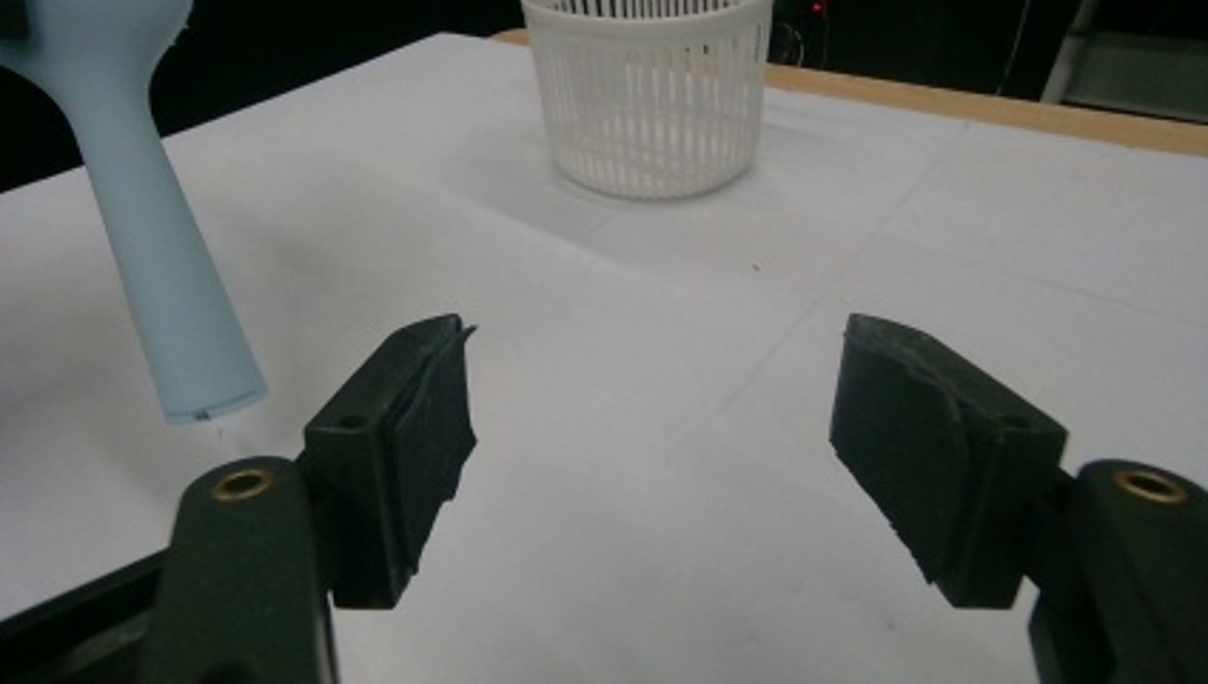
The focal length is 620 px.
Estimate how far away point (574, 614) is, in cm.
17.1
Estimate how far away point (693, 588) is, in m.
0.173
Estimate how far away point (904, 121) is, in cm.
38.2
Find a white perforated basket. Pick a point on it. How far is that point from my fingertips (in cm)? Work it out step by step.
Where the fingertips would meet: at (652, 378), depth ≈ 11.2 cm
White perforated basket: at (648, 64), depth ≈ 27.9 cm
Forward = object depth − fingertip depth = 27.9 − 11.2 = 16.7 cm
Right of the fingertips ≈ 1.2 cm
Down from the fingertips ≈ -13.2 cm
Distance = √(forward² + right² + down²) = √(16.7² + 1.2² + (-13.2)²) = 21.3 cm
